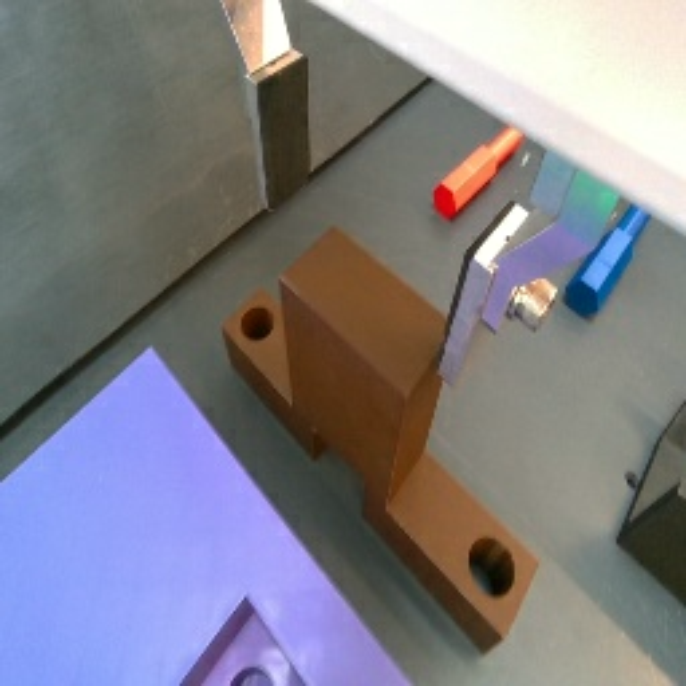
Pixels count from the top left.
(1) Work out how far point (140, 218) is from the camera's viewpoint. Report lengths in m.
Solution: Approximately 0.271 meters.
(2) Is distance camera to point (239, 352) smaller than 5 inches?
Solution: No.
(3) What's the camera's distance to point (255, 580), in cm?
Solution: Approximately 15.2 centimeters.
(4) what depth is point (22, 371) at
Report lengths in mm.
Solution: Approximately 239 millimeters.
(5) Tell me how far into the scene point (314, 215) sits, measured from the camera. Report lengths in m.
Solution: Approximately 0.325 meters.
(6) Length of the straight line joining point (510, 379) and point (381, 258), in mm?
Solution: Approximately 107 millimeters.
